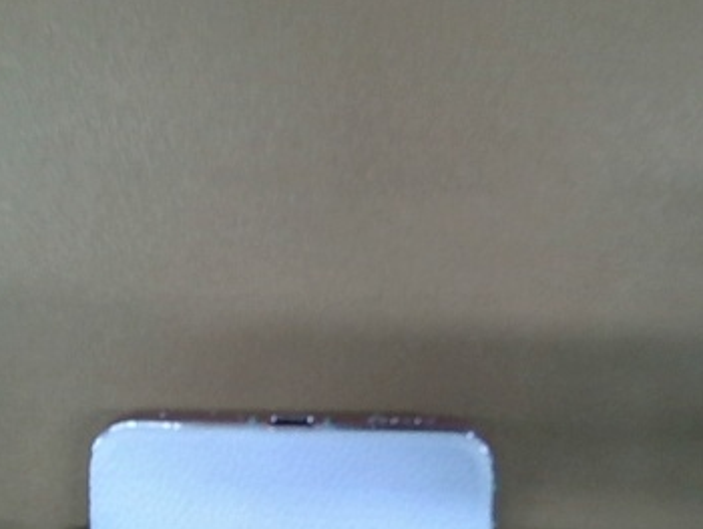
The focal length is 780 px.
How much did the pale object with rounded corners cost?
Can't tell from a photo.
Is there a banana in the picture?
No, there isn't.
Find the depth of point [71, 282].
15.4 cm
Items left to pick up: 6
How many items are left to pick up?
6 items
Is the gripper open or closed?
Can't tell; no gripper is visible.
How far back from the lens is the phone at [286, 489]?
13.8 cm
